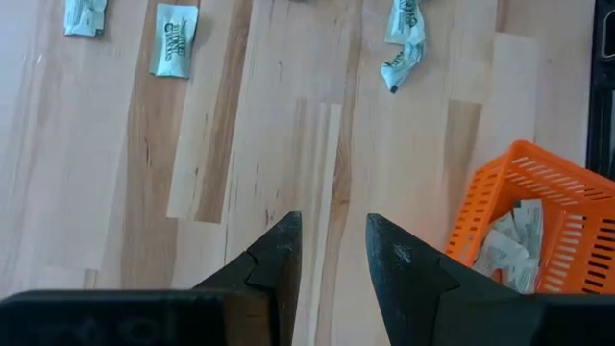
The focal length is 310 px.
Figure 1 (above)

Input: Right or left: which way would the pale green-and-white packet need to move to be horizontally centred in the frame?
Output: Right.
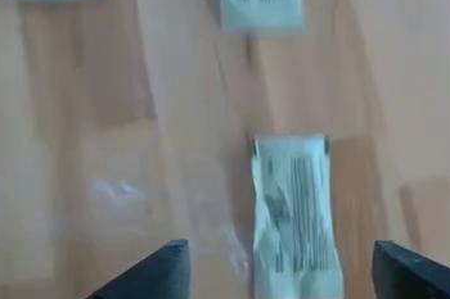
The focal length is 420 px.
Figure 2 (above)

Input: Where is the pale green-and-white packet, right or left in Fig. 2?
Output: Right.
